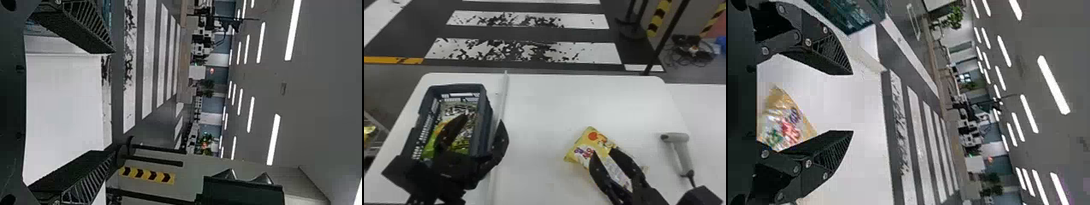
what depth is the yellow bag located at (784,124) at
35 cm
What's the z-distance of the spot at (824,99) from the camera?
47 cm
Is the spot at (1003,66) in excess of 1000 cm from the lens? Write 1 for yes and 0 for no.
0
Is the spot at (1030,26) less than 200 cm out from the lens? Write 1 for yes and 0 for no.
0
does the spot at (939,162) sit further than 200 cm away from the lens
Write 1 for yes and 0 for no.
1
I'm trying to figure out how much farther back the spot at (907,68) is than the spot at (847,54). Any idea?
336 cm
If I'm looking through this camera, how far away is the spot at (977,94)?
1440 cm
